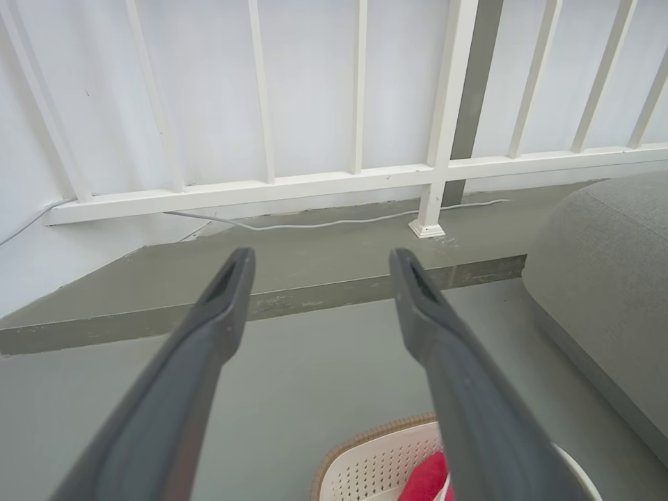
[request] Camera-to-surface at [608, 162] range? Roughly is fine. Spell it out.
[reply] ninety-two centimetres
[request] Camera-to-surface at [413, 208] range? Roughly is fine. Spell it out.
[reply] one hundred three centimetres
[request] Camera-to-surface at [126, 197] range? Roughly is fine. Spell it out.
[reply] sixty-eight centimetres
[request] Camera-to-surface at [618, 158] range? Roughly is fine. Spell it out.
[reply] ninety-one centimetres
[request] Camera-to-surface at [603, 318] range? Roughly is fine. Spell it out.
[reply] fifty-three centimetres
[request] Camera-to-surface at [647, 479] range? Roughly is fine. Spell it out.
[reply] fifty-one centimetres
